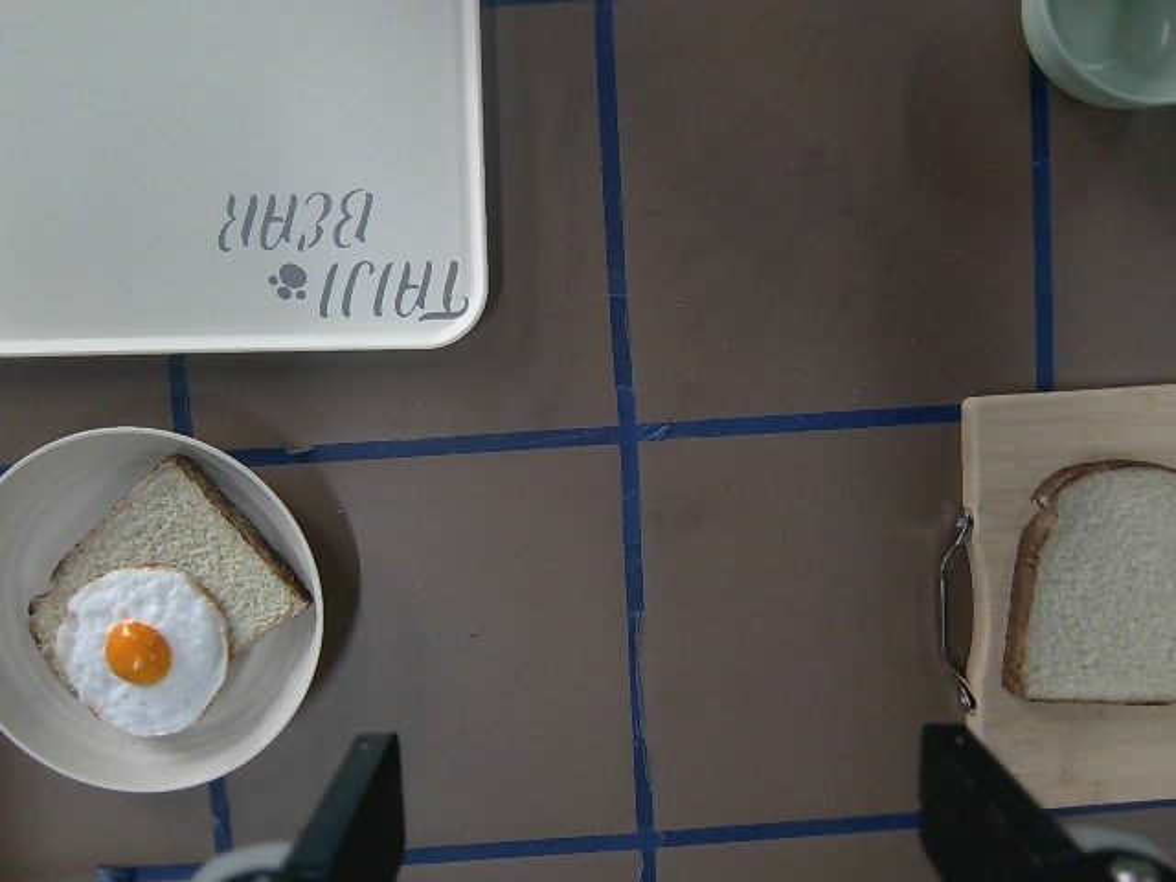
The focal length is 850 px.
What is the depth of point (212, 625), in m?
0.45
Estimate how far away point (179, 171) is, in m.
0.46
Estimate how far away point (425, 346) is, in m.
0.46
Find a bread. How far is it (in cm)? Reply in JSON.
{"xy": [1092, 605], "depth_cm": 46.5}
